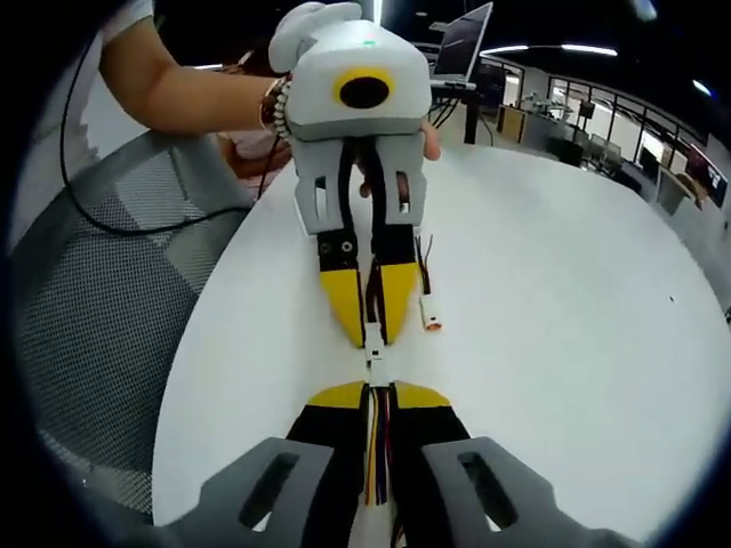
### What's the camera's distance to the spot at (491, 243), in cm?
About 21.7 cm.

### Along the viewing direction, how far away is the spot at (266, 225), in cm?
I'd estimate 25.2 cm.

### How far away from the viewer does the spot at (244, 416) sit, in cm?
About 11.3 cm from the camera.

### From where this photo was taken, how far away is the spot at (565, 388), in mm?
Around 112 mm.

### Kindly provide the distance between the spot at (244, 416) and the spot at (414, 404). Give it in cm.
Around 10.4 cm.

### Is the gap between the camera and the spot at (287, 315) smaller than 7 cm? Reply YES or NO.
NO

